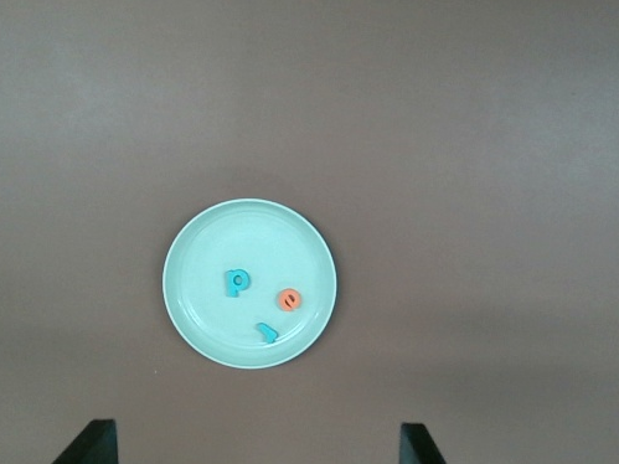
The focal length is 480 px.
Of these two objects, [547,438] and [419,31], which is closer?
[419,31]

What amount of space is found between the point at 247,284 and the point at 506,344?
12.68 inches

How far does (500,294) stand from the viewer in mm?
576

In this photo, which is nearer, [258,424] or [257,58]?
[257,58]

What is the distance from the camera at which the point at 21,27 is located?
1.762 feet

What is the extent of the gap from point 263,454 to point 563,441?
379 mm

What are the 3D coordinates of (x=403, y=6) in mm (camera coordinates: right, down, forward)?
(103, -247, 543)

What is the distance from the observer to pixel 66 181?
0.554 meters

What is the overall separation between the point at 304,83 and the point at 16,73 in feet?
1.074

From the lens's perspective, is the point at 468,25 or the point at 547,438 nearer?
the point at 468,25

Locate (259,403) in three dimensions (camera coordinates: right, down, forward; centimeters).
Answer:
(-6.2, 21.4, 58.4)

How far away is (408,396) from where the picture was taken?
58.6cm

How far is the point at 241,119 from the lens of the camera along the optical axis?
1.808ft

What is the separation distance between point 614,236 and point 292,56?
429 mm

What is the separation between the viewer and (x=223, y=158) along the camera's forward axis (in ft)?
1.821

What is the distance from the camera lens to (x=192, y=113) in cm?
54.9

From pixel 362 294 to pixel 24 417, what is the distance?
45.5 cm

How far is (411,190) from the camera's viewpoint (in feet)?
1.845

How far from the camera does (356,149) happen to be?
21.92 inches

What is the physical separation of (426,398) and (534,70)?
0.403 m

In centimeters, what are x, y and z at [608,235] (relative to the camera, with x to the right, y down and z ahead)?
(35.1, 0.4, 57.2)
